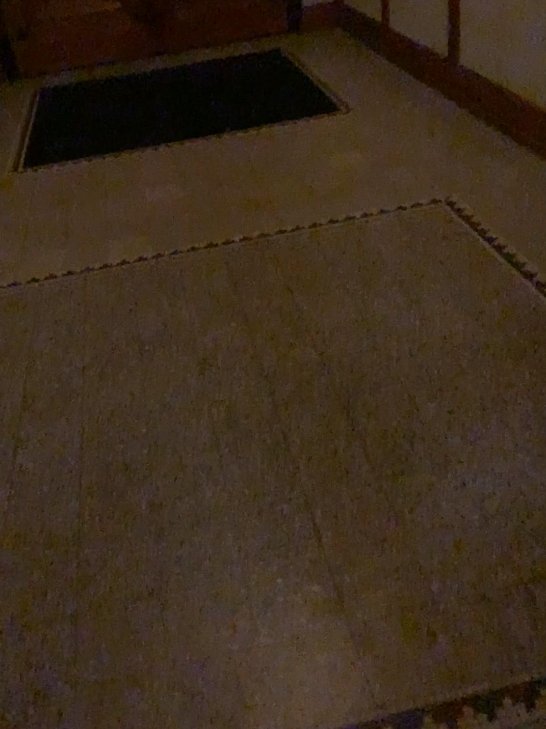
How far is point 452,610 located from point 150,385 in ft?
4.07

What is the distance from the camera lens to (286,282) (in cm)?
304

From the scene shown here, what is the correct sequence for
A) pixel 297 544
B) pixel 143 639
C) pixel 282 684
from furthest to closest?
pixel 297 544 > pixel 143 639 > pixel 282 684

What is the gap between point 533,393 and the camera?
7.57ft

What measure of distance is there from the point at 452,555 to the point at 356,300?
122 centimetres

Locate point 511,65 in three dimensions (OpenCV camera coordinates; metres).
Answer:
(1.21, -1.52, 3.90)

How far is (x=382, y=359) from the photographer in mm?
2538

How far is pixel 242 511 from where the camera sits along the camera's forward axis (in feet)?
6.73

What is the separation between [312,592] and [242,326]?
121cm

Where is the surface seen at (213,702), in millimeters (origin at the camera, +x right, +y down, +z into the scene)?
(-122, 683, 1613)

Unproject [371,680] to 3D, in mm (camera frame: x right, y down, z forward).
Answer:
(198, 636, 1612)

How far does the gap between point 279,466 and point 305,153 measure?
8.28 feet

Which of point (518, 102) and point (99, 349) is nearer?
point (99, 349)

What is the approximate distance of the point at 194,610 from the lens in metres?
1.81

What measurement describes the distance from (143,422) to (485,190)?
2.03m

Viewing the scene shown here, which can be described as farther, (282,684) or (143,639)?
(143,639)

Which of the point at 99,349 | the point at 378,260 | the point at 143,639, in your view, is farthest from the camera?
the point at 378,260

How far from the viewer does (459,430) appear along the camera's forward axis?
2.21 meters

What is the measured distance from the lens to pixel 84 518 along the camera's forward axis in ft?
6.88

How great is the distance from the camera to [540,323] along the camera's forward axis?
2.60 m

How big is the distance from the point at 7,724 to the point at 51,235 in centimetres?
256

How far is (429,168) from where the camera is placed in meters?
3.84

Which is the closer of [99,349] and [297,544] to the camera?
[297,544]
